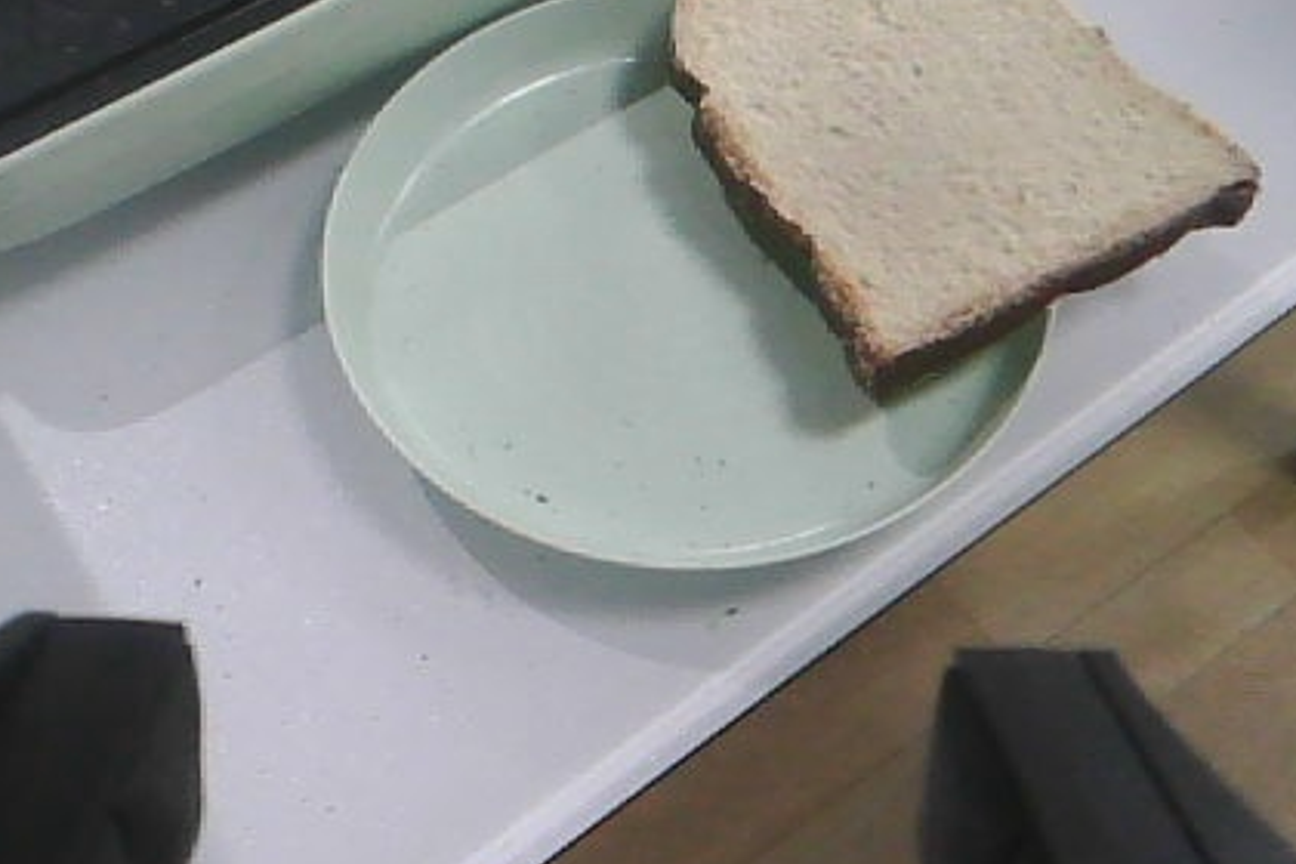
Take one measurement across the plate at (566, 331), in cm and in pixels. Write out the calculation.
Actual span ≈ 17.1 cm
Edge pixels: (395, 95), (879, 527)
Apparent span = √((879 − 395)² + (527 − 95)²) = 649 px
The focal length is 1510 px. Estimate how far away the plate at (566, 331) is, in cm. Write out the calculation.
Distance from the camera = focal length × actual span / apparent span = 1510 × 17.1 / 649 = 39.8 cm
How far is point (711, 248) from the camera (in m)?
0.404
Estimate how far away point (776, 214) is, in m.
0.373
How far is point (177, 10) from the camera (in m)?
0.383
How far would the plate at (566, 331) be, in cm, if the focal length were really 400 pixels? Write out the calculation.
Distance from the camera = focal length × actual span / apparent span = 400 × 17.1 / 649 = 10.5 cm
